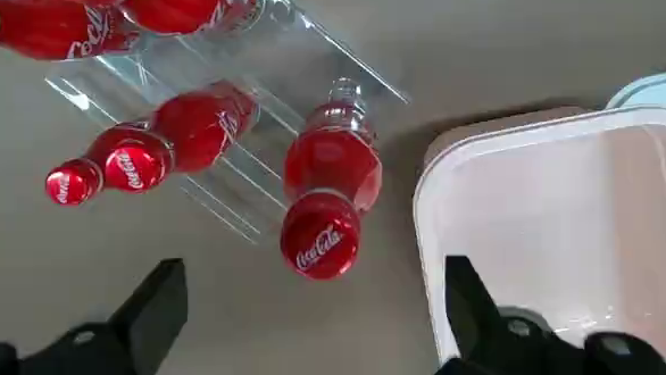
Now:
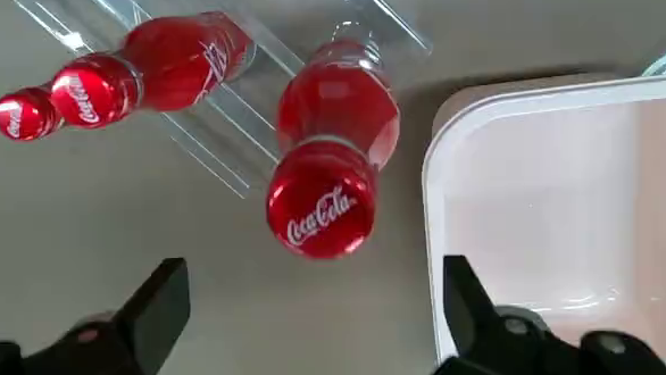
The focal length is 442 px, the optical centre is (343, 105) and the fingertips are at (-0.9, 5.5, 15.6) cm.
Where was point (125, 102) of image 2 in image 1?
[163, 169]
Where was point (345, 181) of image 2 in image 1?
[335, 221]
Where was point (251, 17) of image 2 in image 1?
[255, 84]
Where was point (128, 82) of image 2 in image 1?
[165, 153]
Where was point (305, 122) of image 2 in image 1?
[305, 178]
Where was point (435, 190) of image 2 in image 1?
[426, 222]
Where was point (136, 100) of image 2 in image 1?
[171, 166]
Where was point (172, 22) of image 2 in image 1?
[191, 97]
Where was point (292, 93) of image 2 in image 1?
[295, 153]
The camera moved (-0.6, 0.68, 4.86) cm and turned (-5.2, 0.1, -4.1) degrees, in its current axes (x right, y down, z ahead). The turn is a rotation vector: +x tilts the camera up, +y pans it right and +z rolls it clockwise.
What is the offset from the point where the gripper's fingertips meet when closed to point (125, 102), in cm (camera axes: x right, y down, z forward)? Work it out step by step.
Match in image 1: (163, 169)
Lens distortion: small
Without the rotation = (163, 169) rotated by (5.2, -0.1, 4.1) degrees = (161, 116)
Shift in x = 161 - 125 = 36 px
Pixels from centre = 161 - 343 = -182 px
Depth = (focal length * move right - pixels from centre * move ahead) / shift = (442 * (-0.6) - (-182) * 4.86) / 36 = (-265.2 - (-884.52)) / 36 = 619.32 / 36 = 17.2 cm
Right of the camera = (x - centre x) * depth / focal length = (125 - 343) * 17.2 / 442 = -8.5 cm
Down from the camera = (y - centre y) * depth / focal length = (102 - 105) * 17.2 / 442 = -0.1 cm
Offset = (right, down, depth) - fingertips = (-8.5, -0.1, 17.2) - (-0.9, 5.5, 15.6) = (-7.6, -5.6, 1.6) cm
Is that point where the fingertips would close? no
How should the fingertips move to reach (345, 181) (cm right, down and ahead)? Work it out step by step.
Match in image 1: (335, 221)
Lens distortion: small
Without the rotation = (335, 221) rotated by (5.2, -0.1, 4.1) degrees = (328, 178)
Shift in x = 328 - 345 = -17 px
Pixels from centre = 328 - 343 = -15 px
Depth = (focal length * move right - pixels from centre * move ahead) / shift = (442 * (-0.6) - (-15) * 4.86) / (-17) = (-265.2 - (-72.9)) / (-17) = -192.3 / (-17) = 11.3 cm
Right of the camera = (x - centre x) * depth / focal length = (345 - 343) * 11.3 / 442 = 0.1 cm
Down from the camera = (y - centre y) * depth / focal length = (181 - 105) * 11.3 / 442 = 1.9 cm
Offset = (right, down, depth) - fingertips = (0.1, 1.9, 11.3) - (-0.9, 5.5, 15.6) = (1.0, -3.6, -4.3) cm
Is that point where the fingertips would close? no
